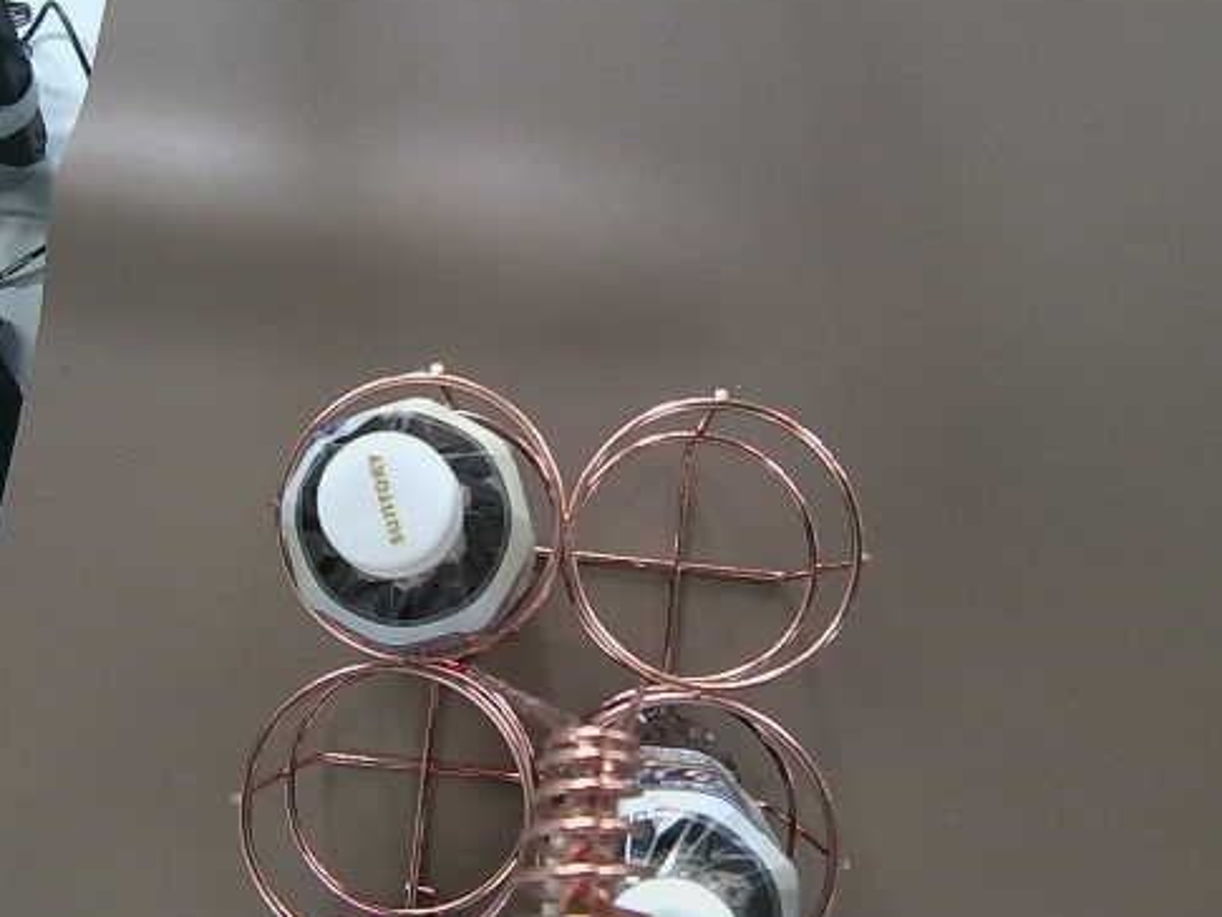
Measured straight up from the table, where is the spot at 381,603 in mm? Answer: approximately 183 millimetres
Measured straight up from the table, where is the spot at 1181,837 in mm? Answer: approximately 0 millimetres
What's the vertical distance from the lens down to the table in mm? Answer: approximately 461 millimetres
